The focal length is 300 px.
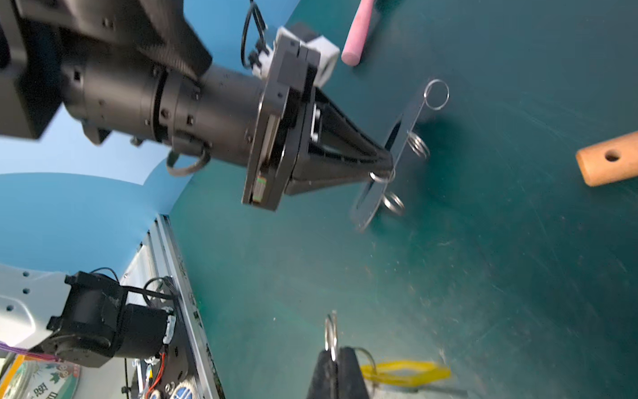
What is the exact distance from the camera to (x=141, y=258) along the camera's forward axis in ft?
2.20

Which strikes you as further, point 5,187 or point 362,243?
point 5,187

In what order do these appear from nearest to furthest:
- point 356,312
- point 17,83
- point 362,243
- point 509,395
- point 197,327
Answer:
point 17,83 < point 509,395 < point 356,312 < point 362,243 < point 197,327

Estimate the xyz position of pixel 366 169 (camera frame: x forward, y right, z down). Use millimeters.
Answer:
(205, 33, -20)

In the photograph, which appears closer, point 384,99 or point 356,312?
point 356,312

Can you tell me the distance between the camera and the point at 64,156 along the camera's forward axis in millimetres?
589

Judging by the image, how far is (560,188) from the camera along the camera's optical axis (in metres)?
0.19

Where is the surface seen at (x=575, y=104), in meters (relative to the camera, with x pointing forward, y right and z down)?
(0.205, 0.184, -0.064)

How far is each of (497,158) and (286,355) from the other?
252mm

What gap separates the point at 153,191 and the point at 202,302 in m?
0.35

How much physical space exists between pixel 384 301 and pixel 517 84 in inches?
7.88

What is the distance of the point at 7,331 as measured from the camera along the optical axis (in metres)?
0.31

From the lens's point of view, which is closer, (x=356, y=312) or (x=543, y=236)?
(x=543, y=236)

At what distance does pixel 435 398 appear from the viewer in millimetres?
200

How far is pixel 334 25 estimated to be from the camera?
19.52 inches

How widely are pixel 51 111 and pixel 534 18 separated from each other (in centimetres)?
35.9

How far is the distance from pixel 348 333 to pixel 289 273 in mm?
104

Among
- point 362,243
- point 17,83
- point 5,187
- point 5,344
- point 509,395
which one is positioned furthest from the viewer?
point 5,187

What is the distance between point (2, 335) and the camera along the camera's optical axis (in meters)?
0.31

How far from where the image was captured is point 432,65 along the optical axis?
0.31 metres

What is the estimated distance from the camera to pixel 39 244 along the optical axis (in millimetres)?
623

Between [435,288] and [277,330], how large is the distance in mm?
174

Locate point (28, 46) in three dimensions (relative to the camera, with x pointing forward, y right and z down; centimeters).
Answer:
(14.6, -13.5, -6.7)
